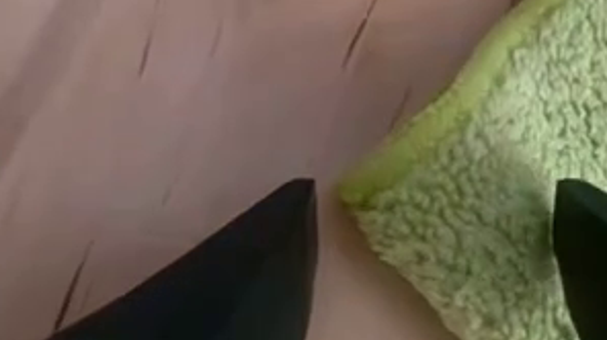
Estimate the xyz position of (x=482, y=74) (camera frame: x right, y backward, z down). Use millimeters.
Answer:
(31, -111, -16)

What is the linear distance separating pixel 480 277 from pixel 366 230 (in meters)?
0.020

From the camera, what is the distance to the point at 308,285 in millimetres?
101

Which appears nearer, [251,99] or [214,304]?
[214,304]

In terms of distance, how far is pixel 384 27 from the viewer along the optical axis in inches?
4.77

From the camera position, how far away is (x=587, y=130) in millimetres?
118

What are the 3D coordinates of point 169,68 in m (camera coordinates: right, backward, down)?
(-0.022, -0.111, -0.017)

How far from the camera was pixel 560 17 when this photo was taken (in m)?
0.118

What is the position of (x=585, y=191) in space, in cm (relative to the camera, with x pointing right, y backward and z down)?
(4.2, -9.6, 0.3)

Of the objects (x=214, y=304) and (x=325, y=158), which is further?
(x=325, y=158)

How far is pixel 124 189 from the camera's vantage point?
10.5cm

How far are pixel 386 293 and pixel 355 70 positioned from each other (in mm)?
39

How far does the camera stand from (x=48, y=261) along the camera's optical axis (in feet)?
0.332

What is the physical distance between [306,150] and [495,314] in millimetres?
40

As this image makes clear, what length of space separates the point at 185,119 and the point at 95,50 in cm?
1.8

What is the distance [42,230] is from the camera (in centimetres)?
10.2

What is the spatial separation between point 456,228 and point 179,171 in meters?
0.045

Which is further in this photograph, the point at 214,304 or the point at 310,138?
the point at 310,138

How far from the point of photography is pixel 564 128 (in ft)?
0.380

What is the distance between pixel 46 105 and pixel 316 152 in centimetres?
4.3

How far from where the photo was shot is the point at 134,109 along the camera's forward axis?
0.354ft
